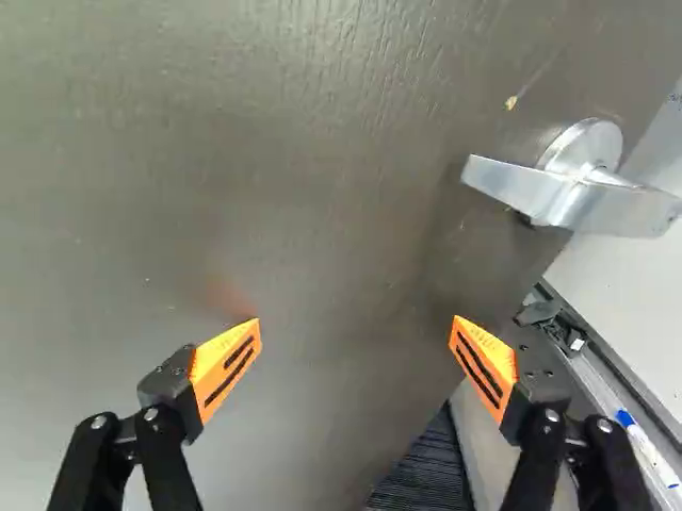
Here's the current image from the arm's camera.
Query: Tell me the distance between the camera and point 173,196. (in millimetres) Roughly is fine. Leave out the unit.
Result: 120
Query: Estimate depth: point 179,227. (in millimetres) Roughly is fine. Leave out the unit.
Result: 127
Query: Taking point 92,479 as the reference, how far behind it is point 278,269 in depth? (in millimetres) Roughly is fine. Leave out the unit.
Result: 72
Query: does the camera sit more than 90 mm from point 456,248
Result: Yes.
